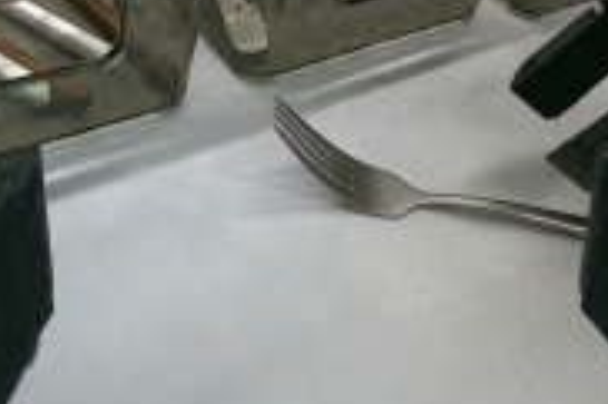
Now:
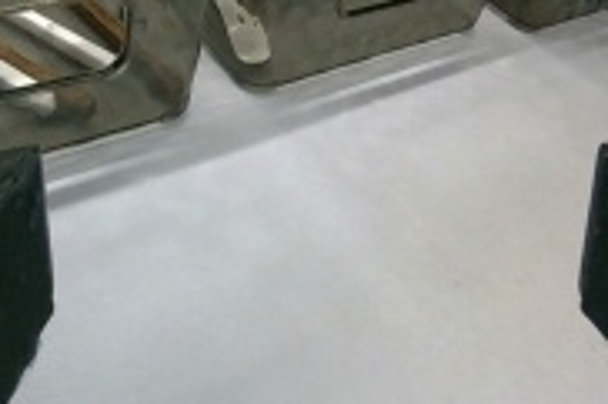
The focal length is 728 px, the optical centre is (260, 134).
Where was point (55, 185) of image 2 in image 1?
[52, 176]
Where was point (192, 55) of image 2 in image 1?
[188, 44]
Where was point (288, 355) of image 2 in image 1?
[287, 347]
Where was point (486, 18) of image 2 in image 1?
[485, 5]
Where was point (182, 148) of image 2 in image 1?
[179, 139]
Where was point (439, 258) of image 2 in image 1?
[439, 248]
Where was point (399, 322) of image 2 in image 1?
[398, 312]
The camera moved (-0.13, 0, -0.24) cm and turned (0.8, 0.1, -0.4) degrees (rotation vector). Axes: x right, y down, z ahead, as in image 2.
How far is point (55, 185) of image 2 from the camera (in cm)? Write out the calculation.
In image 1: (52, 176)
Lens distortion: small
Without the rotation = (52, 176) rotated by (-0.8, -0.1, 0.4) degrees = (50, 185)
Shift in x = 50 - 55 = -5 px, too small to triangulate
Depth by eye ≈ 23.7 cm
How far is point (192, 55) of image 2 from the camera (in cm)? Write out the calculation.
In image 1: (188, 44)
Lens distortion: small
Without the rotation = (188, 44) rotated by (-0.8, -0.1, 0.4) degrees = (187, 54)
Shift in x = 187 - 192 = -5 px, too small to triangulate
Depth by eye ≈ 25.5 cm
